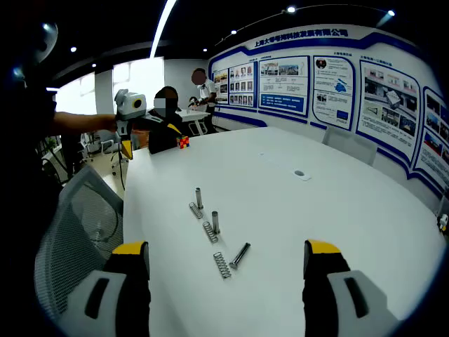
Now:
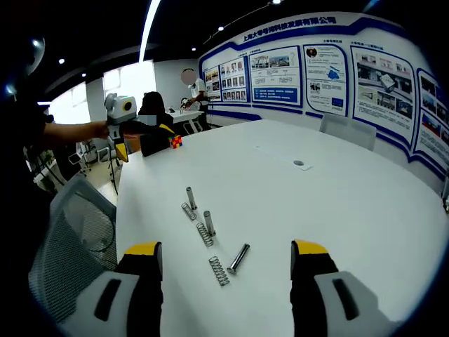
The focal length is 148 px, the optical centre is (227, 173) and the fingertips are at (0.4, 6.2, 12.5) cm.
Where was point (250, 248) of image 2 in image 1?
[250, 246]
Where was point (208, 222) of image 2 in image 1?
[215, 221]
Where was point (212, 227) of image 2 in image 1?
[218, 225]
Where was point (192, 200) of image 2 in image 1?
[199, 200]
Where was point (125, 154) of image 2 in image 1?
[130, 151]
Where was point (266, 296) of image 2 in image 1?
[264, 290]
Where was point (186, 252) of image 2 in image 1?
[192, 247]
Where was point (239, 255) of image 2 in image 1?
[241, 252]
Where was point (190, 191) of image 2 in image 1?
[199, 191]
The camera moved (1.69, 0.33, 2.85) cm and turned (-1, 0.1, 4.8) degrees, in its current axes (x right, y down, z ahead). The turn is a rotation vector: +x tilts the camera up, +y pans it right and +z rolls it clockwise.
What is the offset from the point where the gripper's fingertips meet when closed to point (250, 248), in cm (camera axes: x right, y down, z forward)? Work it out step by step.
Same point in image 1: (250, 246)
Lens distortion: small
Without the rotation = (250, 246) rotated by (1, -0.1, -4.8) degrees = (255, 241)
Shift in y = 241 - 248 = -7 px, too small to triangulate
Depth by eye ≈ 23.4 cm
Right of the camera ≈ 4.0 cm
Down from the camera ≈ 12.9 cm
From the fingertips = (right, down, depth) - fingertips = (4.0, 12.9, 23.4) - (0.4, 6.2, 12.5) = (3.6, 6.7, 10.9) cm
Would closing now pinch that exact spot? no
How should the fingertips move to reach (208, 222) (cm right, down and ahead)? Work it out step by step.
Same point in image 1: (215, 221)
Lens distortion: small
Without the rotation = (215, 221) rotated by (1, -0.1, -4.8) degrees = (219, 219)
Shift in x = 219 - 208 = 11 px
Pixels from centre = 219 - 227 = -8 px
Depth = (focal length * move right - pixels from centre * move ahead) / shift = (148 * 1.69 - (-8) * 2.85) / 11 = (250.12 - (-22.8)) / 11 = 272.92 / 11 = 24.8 cm
Right of the camera ≈ -3.2 cm
Down from the camera ≈ 8.4 cm
From the fingertips = (right, down, depth) - fingertips = (-3.2, 8.4, 24.8) - (0.4, 6.2, 12.5) = (-3.6, 2.2, 12.3) cm
Would closing now pinch that exact spot? no
